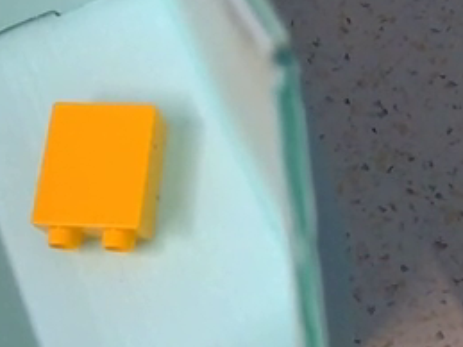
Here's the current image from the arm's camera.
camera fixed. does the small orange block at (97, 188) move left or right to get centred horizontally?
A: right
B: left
A
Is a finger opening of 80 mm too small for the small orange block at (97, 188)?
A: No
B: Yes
A
